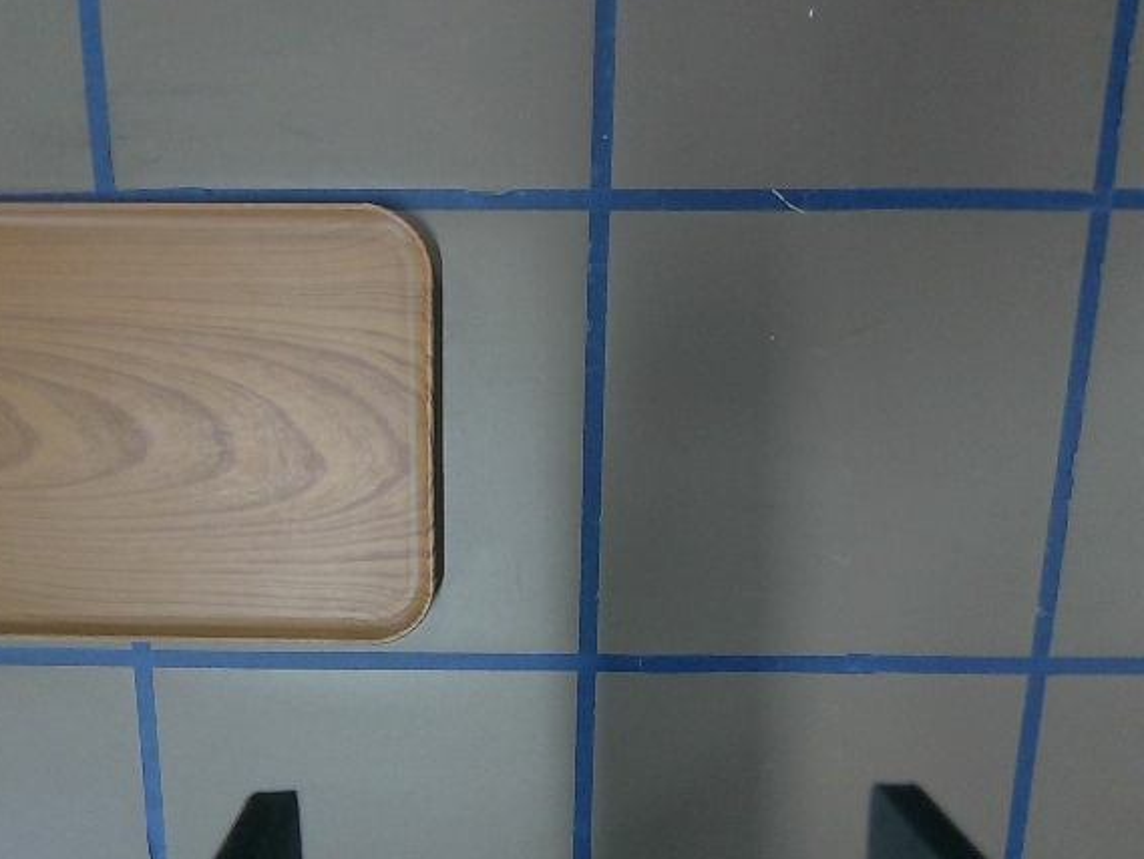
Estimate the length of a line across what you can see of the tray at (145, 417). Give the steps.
Real size ≈ 22.2 cm
Edges: (146, 206), (146, 634)
Size in pixels = 634 − 206 = 428 px
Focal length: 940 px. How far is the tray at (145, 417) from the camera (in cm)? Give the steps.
Distance from the camera = focal length × real size ÷ size in pixels = 940 × 22.2 ÷ 428 = 48.8 cm
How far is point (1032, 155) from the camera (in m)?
0.444
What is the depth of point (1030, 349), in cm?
46.4
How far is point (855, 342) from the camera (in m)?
0.465
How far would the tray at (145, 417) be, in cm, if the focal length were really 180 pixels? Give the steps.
Distance from the camera = focal length × real size ÷ size in pixels = 180 × 22.2 ÷ 428 = 9.3 cm
